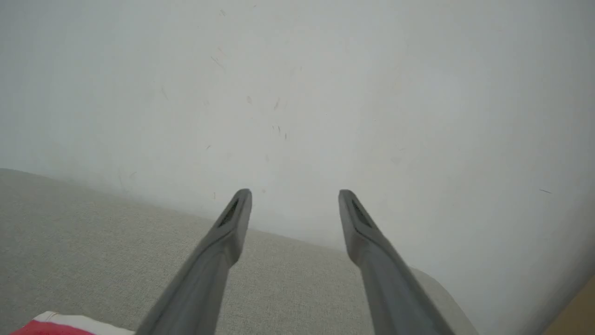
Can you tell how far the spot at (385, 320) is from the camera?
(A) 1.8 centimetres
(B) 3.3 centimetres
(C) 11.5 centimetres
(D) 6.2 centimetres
(D) 6.2 centimetres
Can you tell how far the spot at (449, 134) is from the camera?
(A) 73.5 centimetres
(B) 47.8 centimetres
(B) 47.8 centimetres
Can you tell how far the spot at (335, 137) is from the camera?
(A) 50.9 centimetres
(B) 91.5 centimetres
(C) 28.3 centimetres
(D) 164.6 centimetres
(A) 50.9 centimetres
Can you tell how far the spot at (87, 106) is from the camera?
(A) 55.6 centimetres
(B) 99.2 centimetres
(A) 55.6 centimetres
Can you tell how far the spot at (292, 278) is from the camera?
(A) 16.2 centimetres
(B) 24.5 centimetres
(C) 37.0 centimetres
(C) 37.0 centimetres
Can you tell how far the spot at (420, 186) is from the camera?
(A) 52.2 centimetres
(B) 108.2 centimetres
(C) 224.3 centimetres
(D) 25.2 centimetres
(A) 52.2 centimetres
